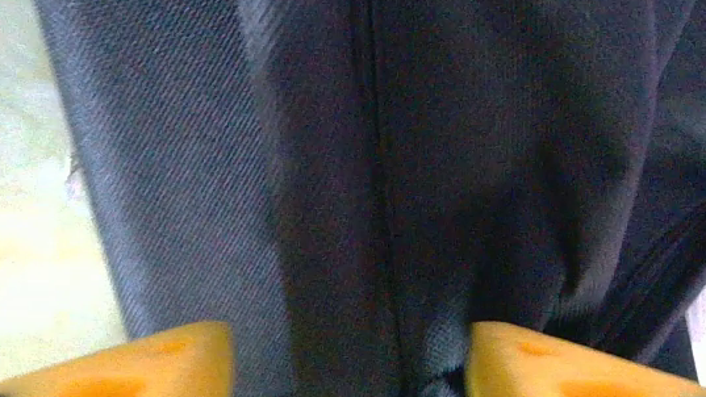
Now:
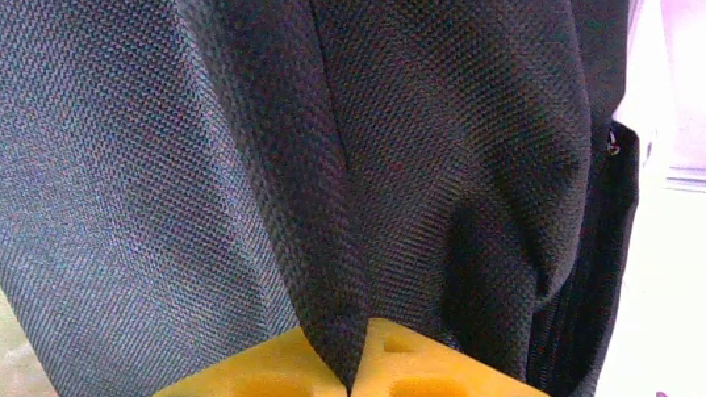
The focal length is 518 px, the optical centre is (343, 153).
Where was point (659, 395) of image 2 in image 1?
out of view
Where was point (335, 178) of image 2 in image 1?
moved
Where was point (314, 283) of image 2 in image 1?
moved
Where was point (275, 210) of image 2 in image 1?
moved
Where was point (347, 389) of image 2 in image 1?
on the gripper
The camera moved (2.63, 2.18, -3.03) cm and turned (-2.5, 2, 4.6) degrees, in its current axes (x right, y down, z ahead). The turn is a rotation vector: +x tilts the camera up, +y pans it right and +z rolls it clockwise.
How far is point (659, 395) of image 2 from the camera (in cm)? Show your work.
Same point in image 1: out of view, so can't triangulate
Depth ≈ 71.8 cm
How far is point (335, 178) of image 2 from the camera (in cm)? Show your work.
Same point in image 1: it moved, so can't triangulate
Depth ≈ 6.4 cm
